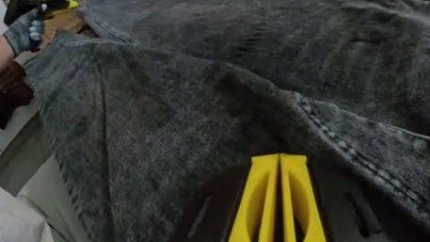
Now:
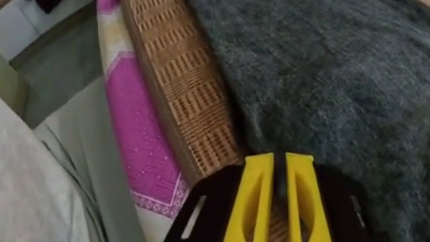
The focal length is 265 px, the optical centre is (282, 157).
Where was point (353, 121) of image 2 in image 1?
[212, 63]
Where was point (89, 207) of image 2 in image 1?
[60, 236]
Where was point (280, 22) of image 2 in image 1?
[164, 35]
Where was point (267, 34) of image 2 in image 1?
[155, 45]
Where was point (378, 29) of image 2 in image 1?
[233, 9]
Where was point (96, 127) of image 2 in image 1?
[58, 178]
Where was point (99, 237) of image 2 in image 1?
out of view
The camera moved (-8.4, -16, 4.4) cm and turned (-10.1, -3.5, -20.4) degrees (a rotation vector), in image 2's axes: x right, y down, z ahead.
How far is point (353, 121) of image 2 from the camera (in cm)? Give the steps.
Match in image 1: (212, 63)
Lens distortion: too large to triangulate
Depth ≈ 25.6 cm
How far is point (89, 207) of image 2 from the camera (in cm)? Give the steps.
Match in image 1: (60, 236)
Lens distortion: too large to triangulate
Depth ≈ 38.5 cm
